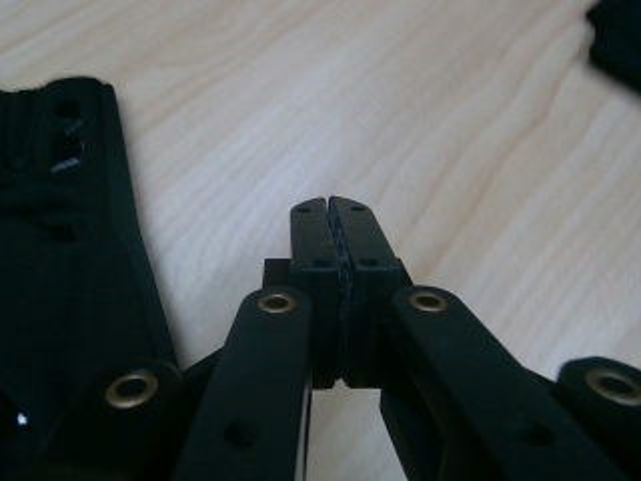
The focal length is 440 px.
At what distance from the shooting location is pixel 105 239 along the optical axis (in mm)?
141

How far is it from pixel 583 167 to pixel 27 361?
0.20 metres

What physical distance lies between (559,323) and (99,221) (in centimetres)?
15.9

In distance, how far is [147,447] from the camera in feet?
0.16

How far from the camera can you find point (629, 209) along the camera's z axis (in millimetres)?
165

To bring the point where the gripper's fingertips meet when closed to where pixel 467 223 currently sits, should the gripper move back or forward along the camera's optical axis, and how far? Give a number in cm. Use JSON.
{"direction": "forward", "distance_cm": 4.8}

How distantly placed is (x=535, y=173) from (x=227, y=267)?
0.397 feet

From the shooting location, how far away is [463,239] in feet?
0.52

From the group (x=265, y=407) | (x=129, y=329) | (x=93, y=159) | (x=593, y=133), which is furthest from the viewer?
(x=593, y=133)

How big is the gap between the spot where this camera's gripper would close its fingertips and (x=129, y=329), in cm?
6.6

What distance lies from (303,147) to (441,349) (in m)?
0.12

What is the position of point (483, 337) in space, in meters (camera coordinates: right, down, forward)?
(0.025, 0.015, 0.068)

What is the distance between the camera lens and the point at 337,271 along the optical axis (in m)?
0.09

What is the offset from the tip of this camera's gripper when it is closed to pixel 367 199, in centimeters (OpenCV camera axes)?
(1.4, -1.7, 5.1)

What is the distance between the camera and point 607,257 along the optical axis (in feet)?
0.52

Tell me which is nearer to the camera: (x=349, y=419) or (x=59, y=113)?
(x=349, y=419)

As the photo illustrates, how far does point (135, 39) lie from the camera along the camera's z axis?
0.19m

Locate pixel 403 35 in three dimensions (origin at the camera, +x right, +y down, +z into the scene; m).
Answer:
(0.037, -0.091, 0.195)

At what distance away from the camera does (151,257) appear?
15.1cm

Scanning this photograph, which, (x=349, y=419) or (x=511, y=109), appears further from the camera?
(x=511, y=109)

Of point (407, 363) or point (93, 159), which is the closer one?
point (407, 363)

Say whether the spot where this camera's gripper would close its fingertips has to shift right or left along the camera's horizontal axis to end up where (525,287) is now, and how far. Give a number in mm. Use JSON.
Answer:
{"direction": "right", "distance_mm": 66}

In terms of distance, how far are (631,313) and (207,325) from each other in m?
0.14

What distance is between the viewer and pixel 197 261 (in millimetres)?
151

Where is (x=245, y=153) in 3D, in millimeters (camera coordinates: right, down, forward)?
(-30, -34, 168)

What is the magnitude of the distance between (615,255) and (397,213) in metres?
0.08

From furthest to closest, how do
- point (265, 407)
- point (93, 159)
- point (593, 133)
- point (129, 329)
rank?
point (593, 133)
point (93, 159)
point (129, 329)
point (265, 407)
